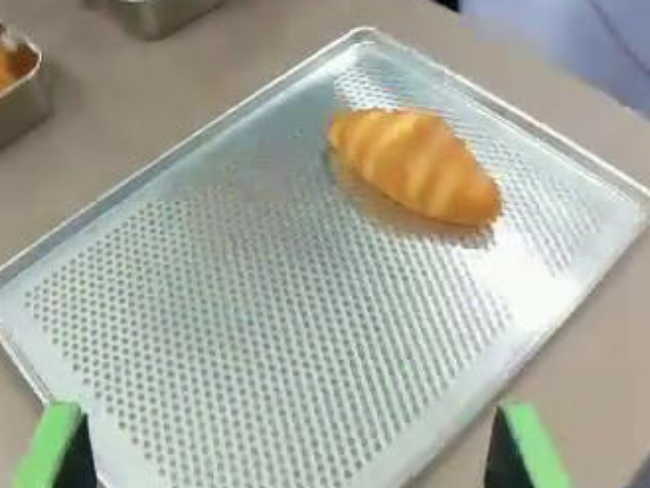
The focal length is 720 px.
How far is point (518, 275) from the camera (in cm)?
46.1
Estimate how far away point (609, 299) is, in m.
0.44
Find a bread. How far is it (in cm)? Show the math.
Pixel: (402, 151)
Edges: (395, 198), (445, 122)
Apparent size = sqrt((445 - 395)^2 + (198 - 122)^2) = 91 px
True size ≈ 6.4 cm
Depth = focal length * true size / apparent size = 720 * 6.4 / 91 = 50.6 cm
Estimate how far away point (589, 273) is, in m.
0.46
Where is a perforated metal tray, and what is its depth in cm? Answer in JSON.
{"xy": [271, 338], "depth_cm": 45.3}
